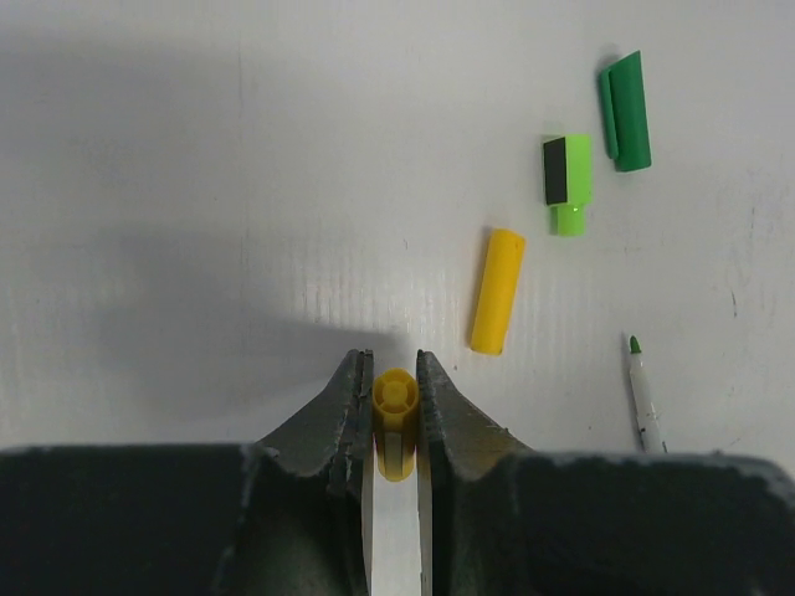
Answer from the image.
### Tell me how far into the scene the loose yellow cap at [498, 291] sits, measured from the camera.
15.9 cm

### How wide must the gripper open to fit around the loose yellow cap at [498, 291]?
1.1 cm

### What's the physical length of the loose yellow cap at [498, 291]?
4.1 cm

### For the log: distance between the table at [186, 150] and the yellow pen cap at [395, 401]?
8.6 cm

